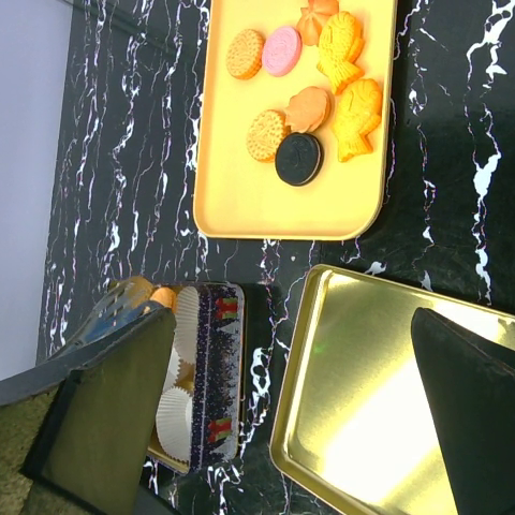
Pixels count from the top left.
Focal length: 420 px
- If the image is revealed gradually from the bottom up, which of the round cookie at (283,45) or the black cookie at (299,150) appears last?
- the round cookie
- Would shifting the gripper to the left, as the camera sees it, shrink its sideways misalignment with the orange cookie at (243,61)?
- yes
